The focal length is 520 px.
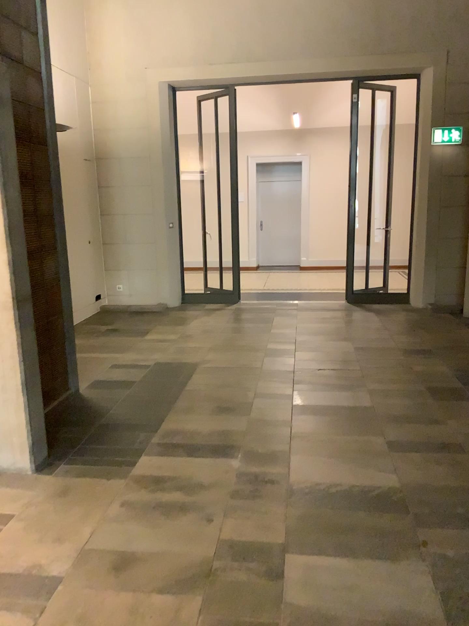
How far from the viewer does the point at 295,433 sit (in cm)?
343

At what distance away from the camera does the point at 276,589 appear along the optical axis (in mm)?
2061

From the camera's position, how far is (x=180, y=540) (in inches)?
93.5

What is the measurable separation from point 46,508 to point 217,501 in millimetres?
870

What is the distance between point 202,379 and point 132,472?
160 cm

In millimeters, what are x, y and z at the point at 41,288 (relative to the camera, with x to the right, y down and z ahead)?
(-1421, -130, 3854)

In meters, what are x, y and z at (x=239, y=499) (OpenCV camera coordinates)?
(0.03, 0.99, 2.69)

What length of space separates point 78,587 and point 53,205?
2694 millimetres

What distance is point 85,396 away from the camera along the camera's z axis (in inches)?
164

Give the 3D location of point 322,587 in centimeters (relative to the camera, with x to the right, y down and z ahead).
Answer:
(35, 111, 207)

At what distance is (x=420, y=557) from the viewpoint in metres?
2.22

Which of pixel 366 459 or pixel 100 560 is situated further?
pixel 366 459

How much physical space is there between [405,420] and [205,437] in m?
1.38

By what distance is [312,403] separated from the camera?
12.8 feet

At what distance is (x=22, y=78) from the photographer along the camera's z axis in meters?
3.57

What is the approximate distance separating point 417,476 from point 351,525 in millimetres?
623

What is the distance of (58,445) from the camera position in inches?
131

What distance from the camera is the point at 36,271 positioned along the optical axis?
3.81 metres

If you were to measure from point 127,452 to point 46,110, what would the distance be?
2.50m
